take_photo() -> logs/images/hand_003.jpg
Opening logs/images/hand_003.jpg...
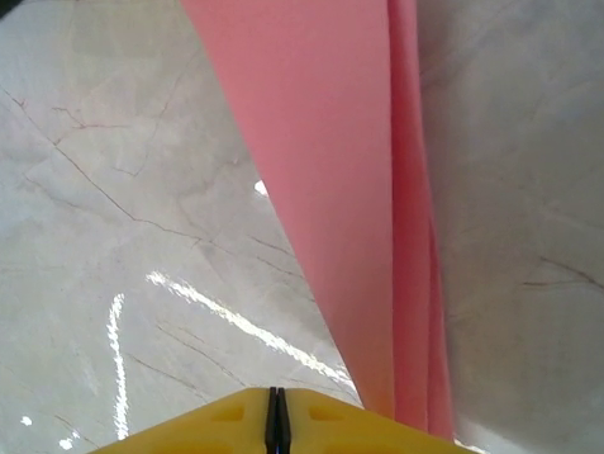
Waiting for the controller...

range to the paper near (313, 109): 8.6 centimeters
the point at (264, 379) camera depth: 12.0 centimeters
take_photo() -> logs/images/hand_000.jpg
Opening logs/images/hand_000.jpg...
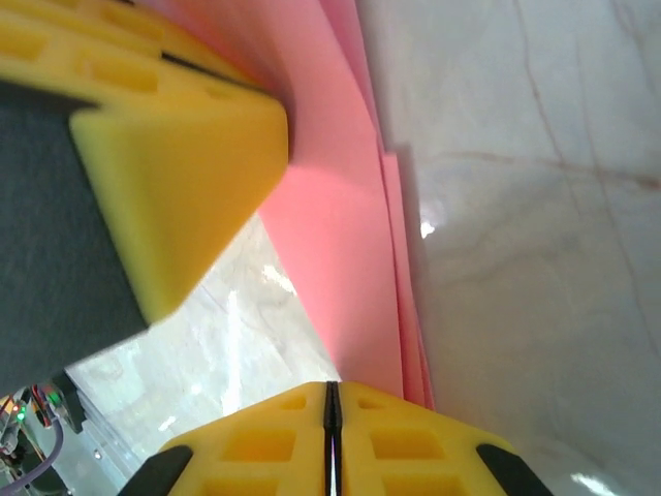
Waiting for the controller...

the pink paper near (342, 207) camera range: 7.5 centimeters
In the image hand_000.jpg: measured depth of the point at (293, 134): 7.6 centimeters
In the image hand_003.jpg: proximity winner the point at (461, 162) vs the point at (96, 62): The point at (461, 162)
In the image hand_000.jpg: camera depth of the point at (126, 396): 23.9 centimeters
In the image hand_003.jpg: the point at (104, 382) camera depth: 16.2 centimeters
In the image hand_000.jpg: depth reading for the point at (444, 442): 6.3 centimeters
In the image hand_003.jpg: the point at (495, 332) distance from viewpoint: 8.5 centimeters
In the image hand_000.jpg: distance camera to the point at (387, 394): 8.1 centimeters
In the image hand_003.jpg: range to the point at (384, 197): 8.6 centimeters
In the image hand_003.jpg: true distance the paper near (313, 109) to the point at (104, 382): 12.5 centimeters
